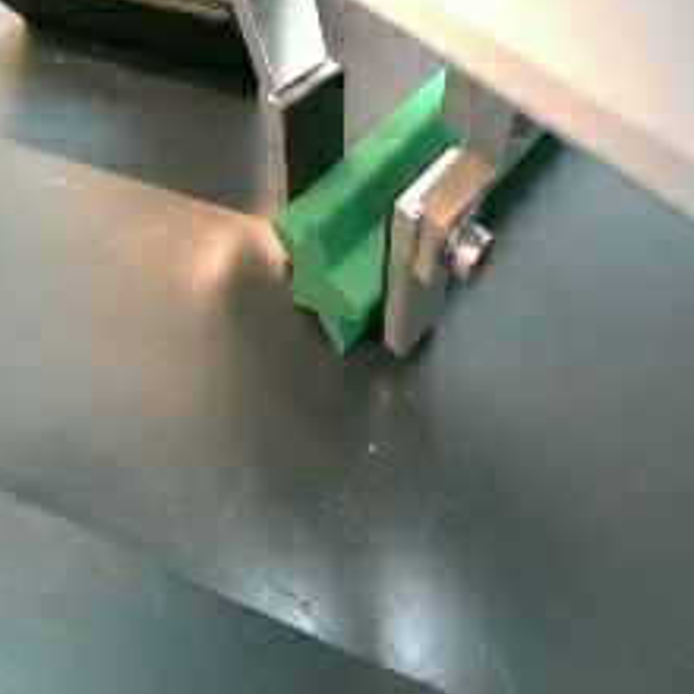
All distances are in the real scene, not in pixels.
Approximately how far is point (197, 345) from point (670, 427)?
13.5 centimetres

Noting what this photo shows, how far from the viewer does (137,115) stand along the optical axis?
0.191m

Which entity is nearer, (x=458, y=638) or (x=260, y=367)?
(x=458, y=638)

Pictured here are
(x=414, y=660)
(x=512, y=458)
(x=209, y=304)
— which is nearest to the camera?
(x=414, y=660)

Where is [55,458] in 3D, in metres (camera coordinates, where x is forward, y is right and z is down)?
(0.130, -0.079, 0.023)

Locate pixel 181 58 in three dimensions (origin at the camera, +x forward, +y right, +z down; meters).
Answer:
(0.201, -0.068, -0.089)

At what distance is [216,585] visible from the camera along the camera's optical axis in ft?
0.383

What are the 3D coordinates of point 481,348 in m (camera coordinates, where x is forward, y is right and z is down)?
(0.147, 0.040, 0.000)

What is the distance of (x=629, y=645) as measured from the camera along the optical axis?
0.369 feet

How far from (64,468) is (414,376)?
0.098 metres

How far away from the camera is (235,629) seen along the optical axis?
0.323ft

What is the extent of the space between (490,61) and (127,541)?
0.370ft

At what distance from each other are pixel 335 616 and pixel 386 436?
0.038 meters

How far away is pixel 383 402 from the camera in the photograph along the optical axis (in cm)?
13.9

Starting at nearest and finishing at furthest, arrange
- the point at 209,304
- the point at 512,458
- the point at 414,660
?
the point at 414,660 → the point at 512,458 → the point at 209,304

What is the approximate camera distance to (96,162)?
0.179 metres

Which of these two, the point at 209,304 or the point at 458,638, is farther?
the point at 209,304

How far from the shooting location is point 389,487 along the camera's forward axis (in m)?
0.128

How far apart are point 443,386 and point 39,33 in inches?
8.30

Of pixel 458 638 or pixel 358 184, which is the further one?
pixel 358 184

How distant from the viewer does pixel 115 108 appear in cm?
19.2

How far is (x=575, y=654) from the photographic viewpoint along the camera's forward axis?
0.366 ft

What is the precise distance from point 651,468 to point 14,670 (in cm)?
14.7
